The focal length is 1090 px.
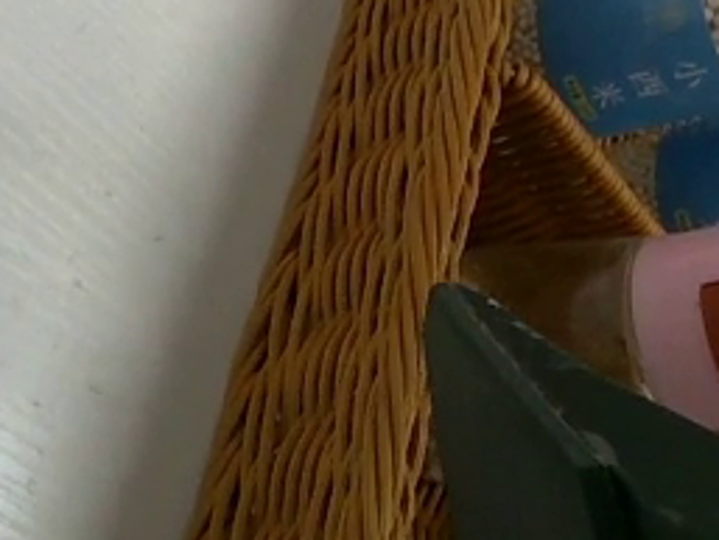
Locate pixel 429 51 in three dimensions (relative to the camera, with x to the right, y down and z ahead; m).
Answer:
(0.018, -0.058, 0.291)

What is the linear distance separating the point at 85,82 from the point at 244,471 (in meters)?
0.099

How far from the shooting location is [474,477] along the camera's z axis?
0.122 meters

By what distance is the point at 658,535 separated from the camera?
7.0 cm

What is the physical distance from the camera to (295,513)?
235mm

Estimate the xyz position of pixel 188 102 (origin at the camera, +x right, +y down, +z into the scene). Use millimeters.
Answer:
(-45, -44, 280)

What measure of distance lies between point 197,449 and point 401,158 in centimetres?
8.7

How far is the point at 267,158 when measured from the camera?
301 millimetres

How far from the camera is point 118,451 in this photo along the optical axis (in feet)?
0.799

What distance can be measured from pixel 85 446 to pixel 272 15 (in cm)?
14.1

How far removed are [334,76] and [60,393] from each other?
0.134 m

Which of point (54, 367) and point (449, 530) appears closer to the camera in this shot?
point (54, 367)

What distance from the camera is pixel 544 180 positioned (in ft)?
1.060

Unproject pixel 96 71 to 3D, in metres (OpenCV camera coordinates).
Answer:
(-0.064, -0.048, 0.257)

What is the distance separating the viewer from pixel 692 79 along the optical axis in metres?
0.315

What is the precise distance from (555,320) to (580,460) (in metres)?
0.186

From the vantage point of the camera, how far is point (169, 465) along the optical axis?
0.254m

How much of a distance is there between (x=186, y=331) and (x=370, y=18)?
0.120 metres

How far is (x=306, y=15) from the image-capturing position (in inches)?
12.82

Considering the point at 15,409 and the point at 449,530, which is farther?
the point at 449,530
